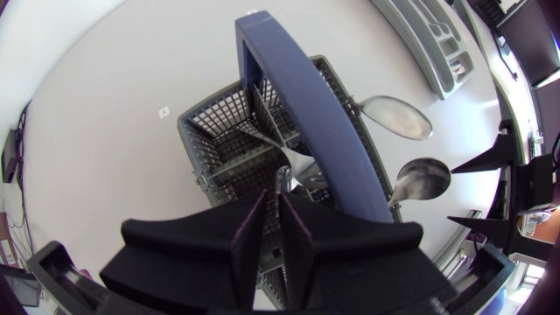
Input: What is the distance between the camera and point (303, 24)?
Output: Around 0.309 metres
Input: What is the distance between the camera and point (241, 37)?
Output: Around 0.081 metres
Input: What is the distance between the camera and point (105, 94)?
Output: Around 0.273 metres
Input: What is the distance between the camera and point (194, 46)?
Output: Around 0.292 metres
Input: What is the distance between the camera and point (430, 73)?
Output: Around 0.288 metres
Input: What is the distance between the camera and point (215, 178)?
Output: Around 0.169 metres
